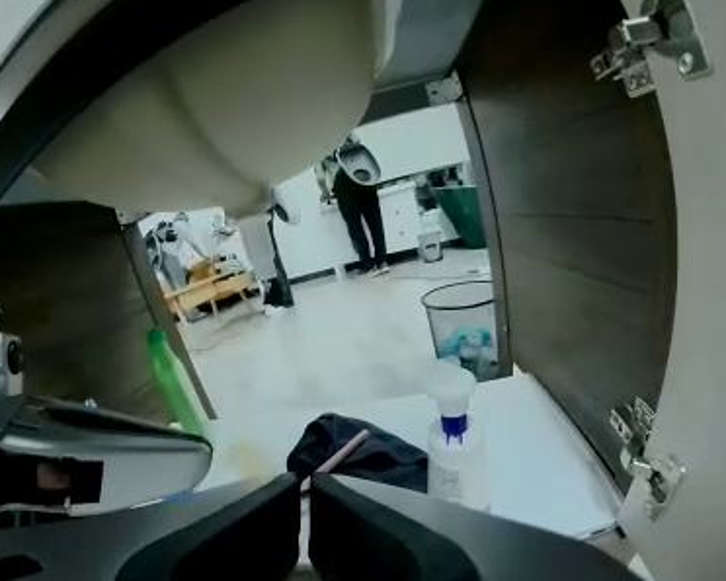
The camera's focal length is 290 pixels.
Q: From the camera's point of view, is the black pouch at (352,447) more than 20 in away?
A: No
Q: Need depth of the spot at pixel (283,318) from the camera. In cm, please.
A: Somewhere near 217.0 cm.
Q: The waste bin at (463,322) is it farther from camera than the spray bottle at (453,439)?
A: Yes
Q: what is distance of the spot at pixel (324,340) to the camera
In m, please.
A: Looks like 1.522 m.
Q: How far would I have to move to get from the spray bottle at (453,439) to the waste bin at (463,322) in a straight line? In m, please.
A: They're about 0.612 m apart.
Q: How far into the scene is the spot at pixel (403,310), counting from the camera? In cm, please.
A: It's roughly 170.5 cm from the lens.
